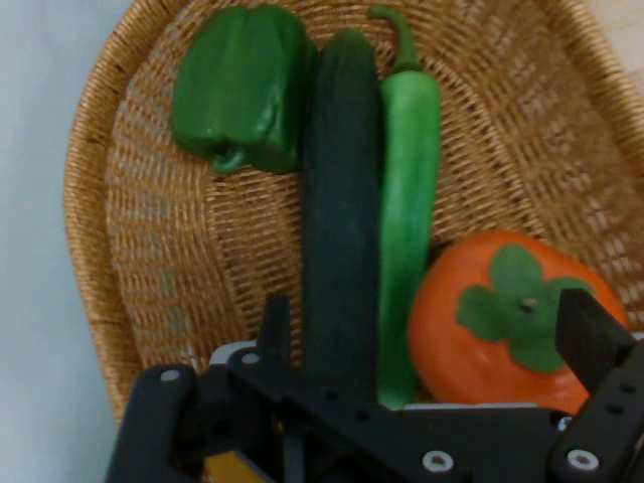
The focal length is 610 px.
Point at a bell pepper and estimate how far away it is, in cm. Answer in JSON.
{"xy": [240, 86], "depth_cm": 29.2}
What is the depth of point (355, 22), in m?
0.342
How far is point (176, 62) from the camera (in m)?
0.336
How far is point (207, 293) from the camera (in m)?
0.338
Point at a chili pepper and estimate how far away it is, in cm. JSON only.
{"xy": [409, 200], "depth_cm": 29.3}
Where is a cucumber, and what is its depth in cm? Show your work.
Location: (342, 200)
Opposite edges: (304, 216), (378, 216)
Span in the image = 378 - 304 = 74 px
Actual span: about 3.4 cm
Depth = focal length * actual span / span in the image = 610 * 3.4 / 74 = 28.0 cm
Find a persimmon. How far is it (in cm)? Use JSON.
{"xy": [503, 312], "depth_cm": 23.6}
